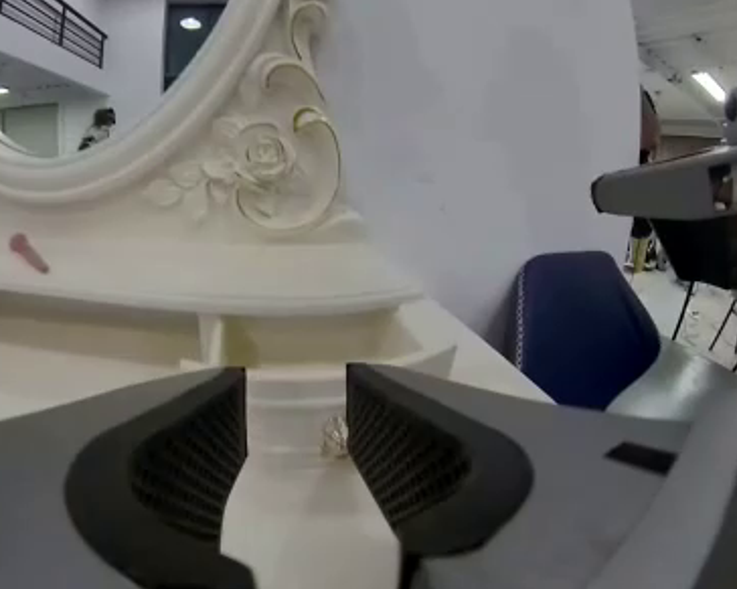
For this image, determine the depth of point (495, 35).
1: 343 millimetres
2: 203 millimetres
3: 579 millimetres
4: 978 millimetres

1

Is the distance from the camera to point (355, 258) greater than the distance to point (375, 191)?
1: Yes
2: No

2

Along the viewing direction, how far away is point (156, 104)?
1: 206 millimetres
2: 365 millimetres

1

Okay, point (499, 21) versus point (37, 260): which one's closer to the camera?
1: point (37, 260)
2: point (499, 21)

1

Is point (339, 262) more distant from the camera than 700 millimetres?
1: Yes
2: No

2

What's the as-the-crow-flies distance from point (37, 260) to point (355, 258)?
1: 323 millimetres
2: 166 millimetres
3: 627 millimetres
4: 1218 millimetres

1

